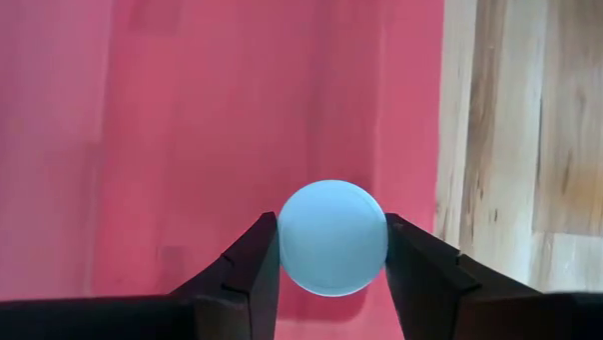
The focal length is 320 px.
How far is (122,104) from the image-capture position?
196 mm

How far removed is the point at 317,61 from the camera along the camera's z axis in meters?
0.197

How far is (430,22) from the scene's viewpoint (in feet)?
0.653

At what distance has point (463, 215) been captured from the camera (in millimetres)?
194

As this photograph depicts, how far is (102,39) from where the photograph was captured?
7.76 inches

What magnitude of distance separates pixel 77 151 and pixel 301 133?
0.135m

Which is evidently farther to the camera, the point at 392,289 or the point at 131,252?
the point at 131,252

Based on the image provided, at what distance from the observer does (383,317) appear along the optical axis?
19.1cm

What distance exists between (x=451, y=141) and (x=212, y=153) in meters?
0.146

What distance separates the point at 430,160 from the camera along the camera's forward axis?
0.641 ft

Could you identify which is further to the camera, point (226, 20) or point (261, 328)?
point (226, 20)

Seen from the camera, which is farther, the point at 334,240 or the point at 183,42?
the point at 183,42

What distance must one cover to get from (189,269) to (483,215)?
18.0 cm

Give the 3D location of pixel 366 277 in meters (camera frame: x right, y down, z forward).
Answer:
(0.019, 0.032, 0.095)

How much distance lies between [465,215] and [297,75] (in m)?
0.133

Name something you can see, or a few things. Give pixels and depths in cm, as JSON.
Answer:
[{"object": "basket", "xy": [161, 140], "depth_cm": 19.5}, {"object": "sixth bottle", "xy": [331, 236], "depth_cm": 9.7}]

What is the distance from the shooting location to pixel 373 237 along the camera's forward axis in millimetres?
96

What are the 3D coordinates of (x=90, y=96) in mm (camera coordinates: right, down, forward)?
(-128, -45, 196)
